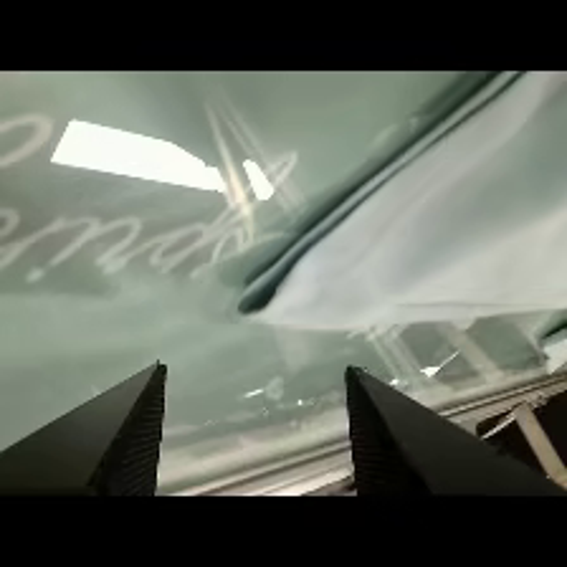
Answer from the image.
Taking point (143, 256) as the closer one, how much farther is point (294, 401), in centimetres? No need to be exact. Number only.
16

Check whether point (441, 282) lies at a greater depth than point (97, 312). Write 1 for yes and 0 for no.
1

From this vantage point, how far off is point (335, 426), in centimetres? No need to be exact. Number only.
41

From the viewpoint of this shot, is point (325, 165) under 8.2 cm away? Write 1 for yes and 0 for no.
0

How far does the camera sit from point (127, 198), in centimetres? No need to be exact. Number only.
15

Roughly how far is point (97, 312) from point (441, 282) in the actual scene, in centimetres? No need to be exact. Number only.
17

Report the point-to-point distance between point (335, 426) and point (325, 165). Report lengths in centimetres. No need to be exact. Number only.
27

